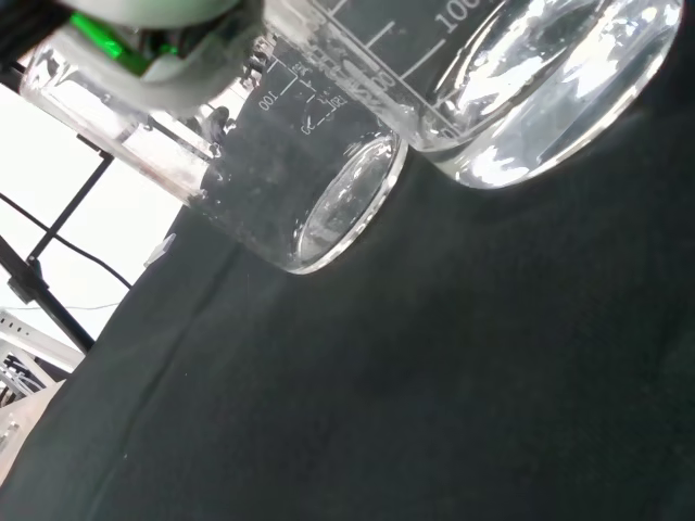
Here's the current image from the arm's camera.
Q: Find the distance between the spot at pixel (399,71) and the camera.
A: Around 13.0 cm
Q: quick check: the spot at pixel (475,503) or the spot at pixel (151,454) closer to cam?
A: The spot at pixel (475,503)
Q: is the spot at pixel (605,256) closer than 7.3 cm to the camera
Reply YES or NO.
A: NO
Q: farther from camera: the spot at pixel (72,230) than the spot at pixel (229,347)? Reply YES or NO.
A: YES
Q: I want to know how far the spot at pixel (281,401) is from the camera.
A: Around 17.2 cm
Q: Distance, the spot at pixel (229,347) to the spot at pixel (281,401)?
A: Around 6.5 cm
